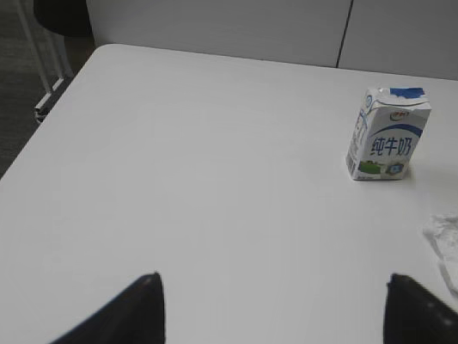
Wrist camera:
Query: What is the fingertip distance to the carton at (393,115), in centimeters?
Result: 37.9
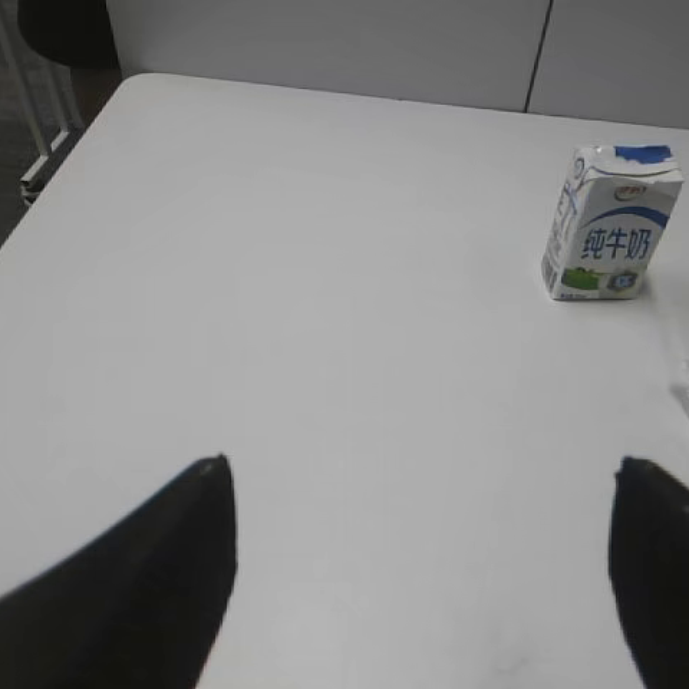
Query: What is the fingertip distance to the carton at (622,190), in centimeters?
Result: 37.8
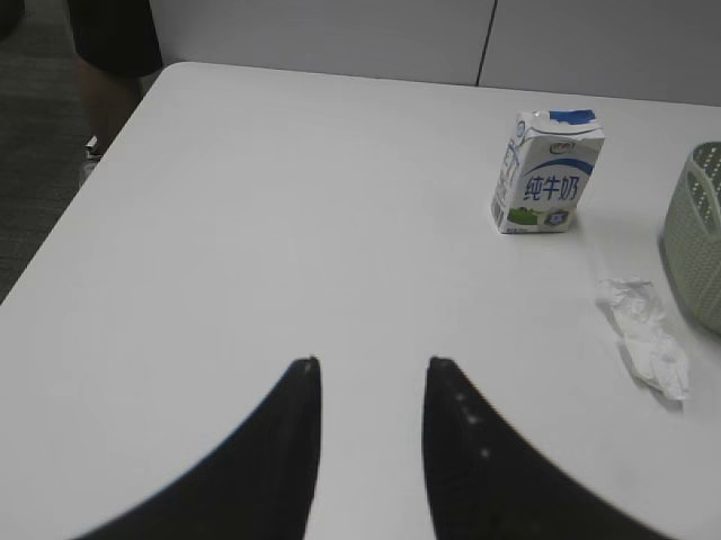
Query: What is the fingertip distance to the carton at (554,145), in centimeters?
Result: 38.2
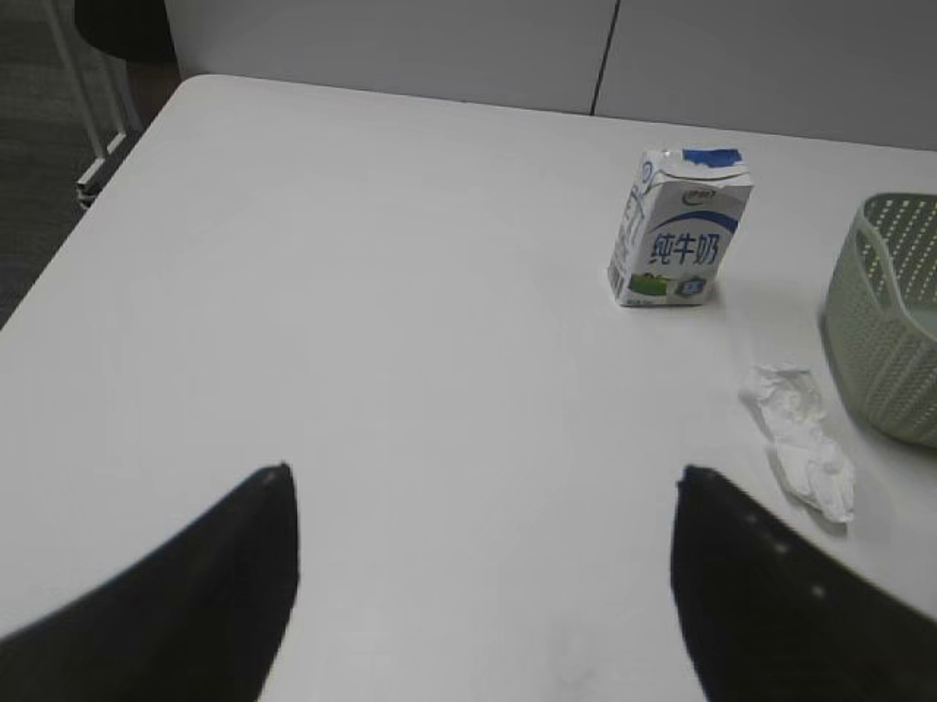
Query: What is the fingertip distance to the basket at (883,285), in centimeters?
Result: 41.1
